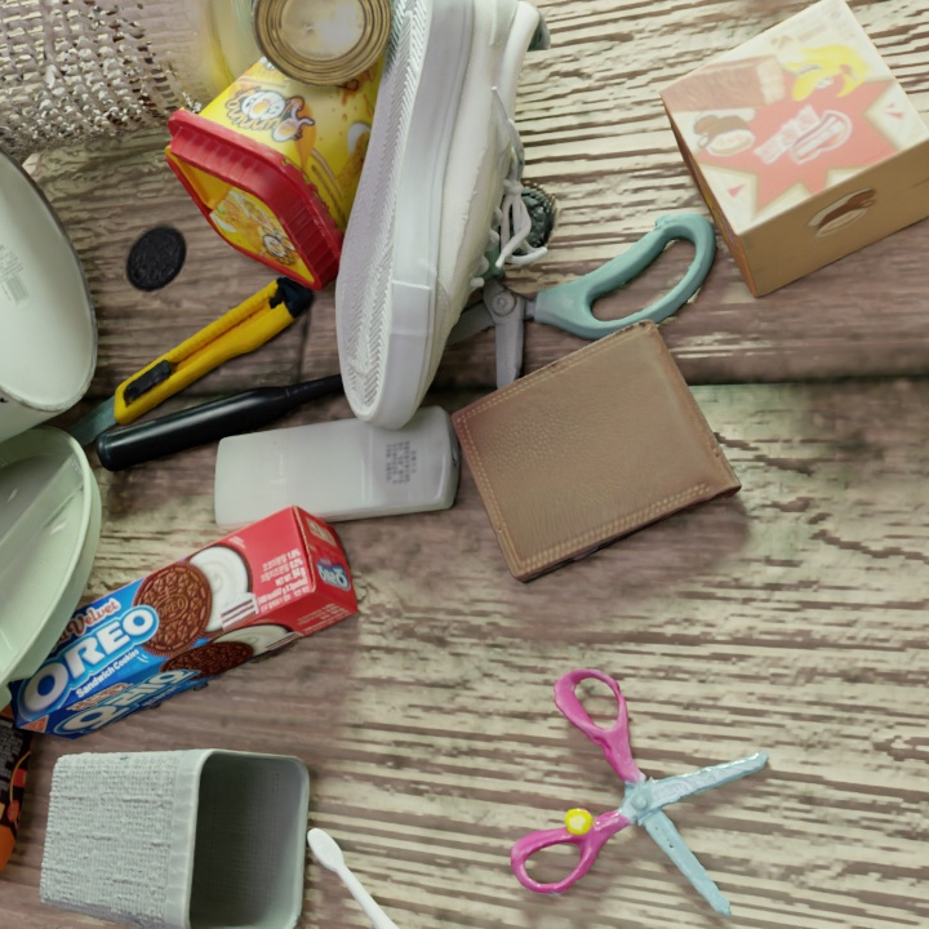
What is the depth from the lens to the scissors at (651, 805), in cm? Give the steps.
Opposite edges: (596, 669), (540, 893)
Physical size parallel to the image plane ≈ 11.1 cm
Size in pixels = √((596 − 540)² + (893 − 669)²) = 231 px
Focal length ≈ 1180 px
Depth = focal length × physical size ÷ size in pixels = 1180 × 11.1 ÷ 231 = 56.7 cm
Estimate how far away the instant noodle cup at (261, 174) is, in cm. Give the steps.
Opposite edges: (265, 59), (265, 265)
Physical size parallel to the image plane ≈ 12.2 cm
Size in pixels = 265 − 59 = 206 px
Depth = focal length × physical size ÷ size in pixels = 1180 × 12.2 ÷ 206 = 69.9 cm
